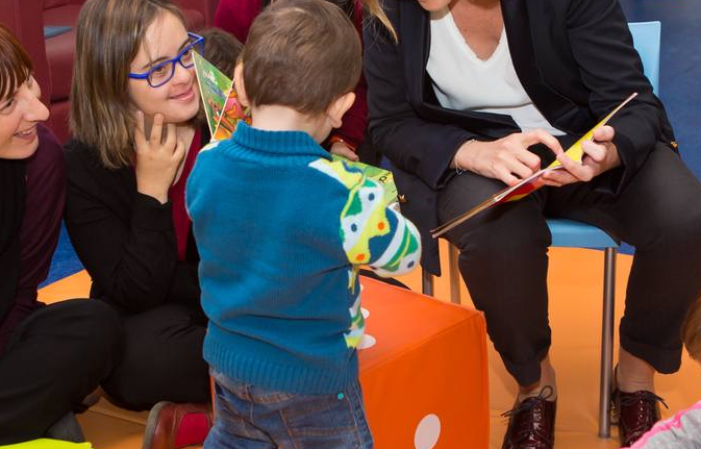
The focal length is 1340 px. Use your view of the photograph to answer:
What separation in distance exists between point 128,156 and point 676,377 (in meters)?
1.13

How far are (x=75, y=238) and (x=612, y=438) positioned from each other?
1.02 meters

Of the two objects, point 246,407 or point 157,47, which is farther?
point 157,47

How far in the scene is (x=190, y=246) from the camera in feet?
8.05

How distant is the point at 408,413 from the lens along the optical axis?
6.68 feet

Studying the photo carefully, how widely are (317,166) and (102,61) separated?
67 centimetres

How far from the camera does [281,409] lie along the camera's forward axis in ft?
6.03

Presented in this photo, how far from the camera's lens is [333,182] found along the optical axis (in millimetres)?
1723

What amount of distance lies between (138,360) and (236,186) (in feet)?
2.32

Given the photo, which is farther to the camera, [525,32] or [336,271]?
[525,32]

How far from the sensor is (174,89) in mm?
2271

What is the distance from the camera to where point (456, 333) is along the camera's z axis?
211 cm

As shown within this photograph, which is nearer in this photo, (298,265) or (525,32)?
(298,265)

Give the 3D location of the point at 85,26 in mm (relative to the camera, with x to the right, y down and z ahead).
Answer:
(-452, -338, 2270)

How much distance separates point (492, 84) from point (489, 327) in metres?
0.44

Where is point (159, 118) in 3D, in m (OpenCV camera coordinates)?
(-0.33, -0.18, 2.29)

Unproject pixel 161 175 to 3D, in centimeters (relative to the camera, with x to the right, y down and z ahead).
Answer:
(-33, -8, 230)

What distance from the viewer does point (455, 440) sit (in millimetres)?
2142

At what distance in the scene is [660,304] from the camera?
88.9 inches

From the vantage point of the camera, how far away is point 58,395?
2232 mm

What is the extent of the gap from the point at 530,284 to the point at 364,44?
1.89 ft
